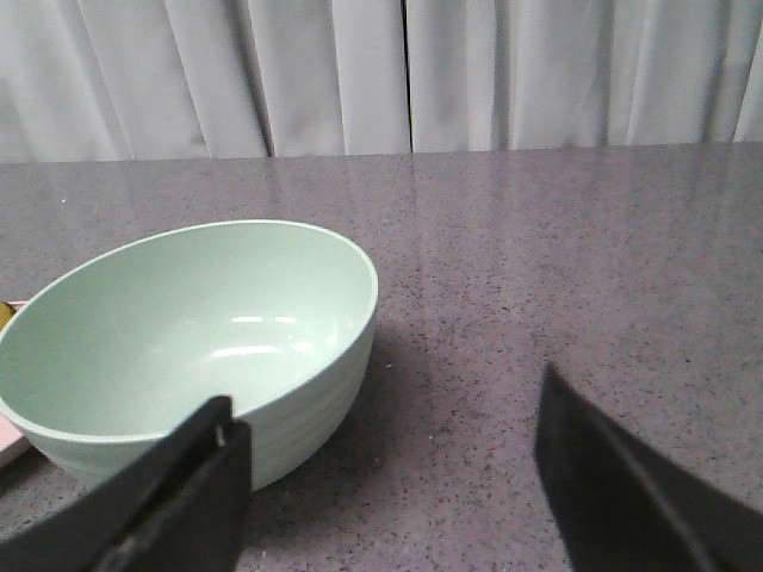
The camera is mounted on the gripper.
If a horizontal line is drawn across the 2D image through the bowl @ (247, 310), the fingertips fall below it.
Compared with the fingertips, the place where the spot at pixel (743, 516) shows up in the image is lower.
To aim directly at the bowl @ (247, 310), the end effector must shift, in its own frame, down.
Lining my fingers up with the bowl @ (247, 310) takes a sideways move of 97 mm to the left.
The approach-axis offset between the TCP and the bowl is 279 mm.
